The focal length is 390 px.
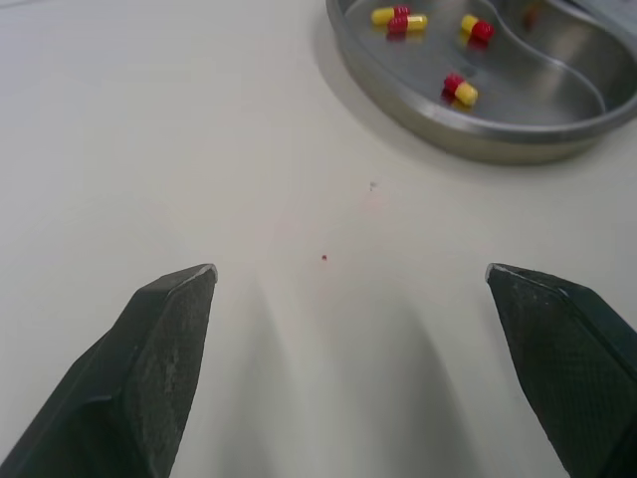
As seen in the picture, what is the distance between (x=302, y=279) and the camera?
0.14m

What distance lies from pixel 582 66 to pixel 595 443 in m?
0.19

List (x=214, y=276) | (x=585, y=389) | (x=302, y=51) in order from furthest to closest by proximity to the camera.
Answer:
(x=302, y=51) → (x=214, y=276) → (x=585, y=389)

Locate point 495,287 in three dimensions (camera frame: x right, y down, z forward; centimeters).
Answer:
(4.5, 1.2, 10.0)

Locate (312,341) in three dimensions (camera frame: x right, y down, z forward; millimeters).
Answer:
(-2, 33, 128)

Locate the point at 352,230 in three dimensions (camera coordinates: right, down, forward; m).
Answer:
(0.013, -0.003, 0.150)

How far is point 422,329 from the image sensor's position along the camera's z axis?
129mm

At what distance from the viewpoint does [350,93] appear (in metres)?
0.19

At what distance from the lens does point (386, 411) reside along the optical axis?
0.381 feet

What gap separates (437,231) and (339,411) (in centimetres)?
7.5

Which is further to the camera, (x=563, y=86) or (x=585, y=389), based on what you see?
(x=563, y=86)

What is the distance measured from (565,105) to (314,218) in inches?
5.18

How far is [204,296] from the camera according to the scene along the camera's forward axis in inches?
3.73

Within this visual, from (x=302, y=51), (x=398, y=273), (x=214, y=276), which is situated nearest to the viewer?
(x=214, y=276)

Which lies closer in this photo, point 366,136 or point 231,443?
point 231,443

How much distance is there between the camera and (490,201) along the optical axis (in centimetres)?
15.8

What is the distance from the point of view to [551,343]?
75 millimetres

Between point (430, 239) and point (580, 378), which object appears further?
point (430, 239)

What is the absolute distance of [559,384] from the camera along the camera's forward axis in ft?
0.24

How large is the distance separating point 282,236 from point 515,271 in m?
0.08

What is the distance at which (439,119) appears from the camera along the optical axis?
0.505ft

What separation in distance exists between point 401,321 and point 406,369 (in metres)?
0.02

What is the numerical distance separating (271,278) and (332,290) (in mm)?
22
